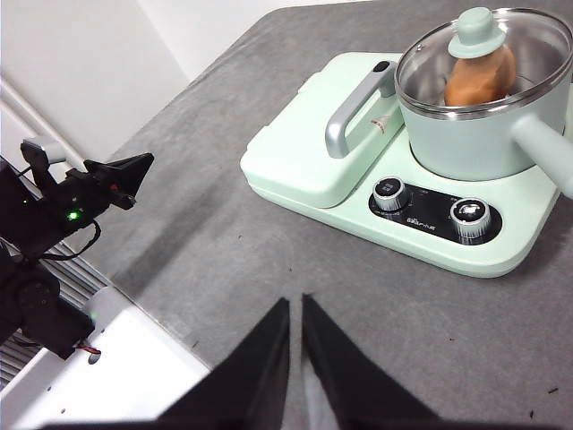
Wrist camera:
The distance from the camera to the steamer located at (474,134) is 0.359 m.
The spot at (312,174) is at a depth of 0.459 m.
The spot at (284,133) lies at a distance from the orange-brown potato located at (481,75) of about 0.243 m.
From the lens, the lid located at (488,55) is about 0.365 m away.
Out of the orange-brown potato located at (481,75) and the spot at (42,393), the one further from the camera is the spot at (42,393).
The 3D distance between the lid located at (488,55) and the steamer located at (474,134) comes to 0.074 m.
